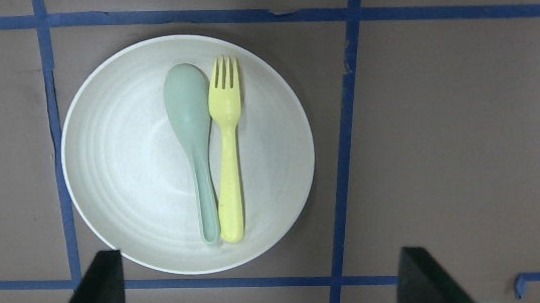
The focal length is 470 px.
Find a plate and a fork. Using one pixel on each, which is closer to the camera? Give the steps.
Plate: pixel (128, 172), depth ~ 40.0 cm
Fork: pixel (225, 82), depth ~ 35.8 cm
Depths: 35.8 < 40.0
Answer: fork
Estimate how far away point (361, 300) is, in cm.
44.5
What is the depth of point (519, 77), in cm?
37.3
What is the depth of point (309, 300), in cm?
44.6
